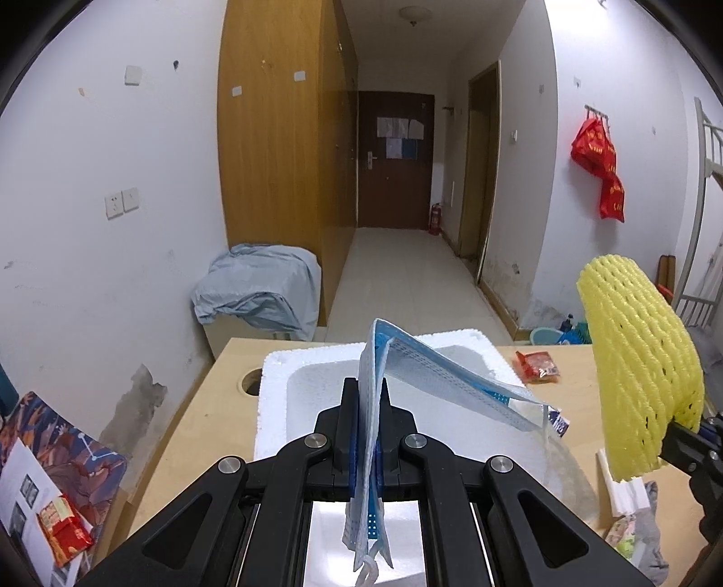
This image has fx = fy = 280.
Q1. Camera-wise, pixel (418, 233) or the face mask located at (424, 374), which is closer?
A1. The face mask located at (424, 374).

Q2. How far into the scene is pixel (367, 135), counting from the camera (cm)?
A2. About 321.3 centimetres.

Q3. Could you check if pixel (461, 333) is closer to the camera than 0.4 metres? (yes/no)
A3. Yes.

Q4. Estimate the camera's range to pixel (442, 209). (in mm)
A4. About 3566 millimetres.

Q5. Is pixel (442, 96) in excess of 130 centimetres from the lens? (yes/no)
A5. Yes.

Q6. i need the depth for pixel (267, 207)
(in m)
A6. About 1.399 metres.

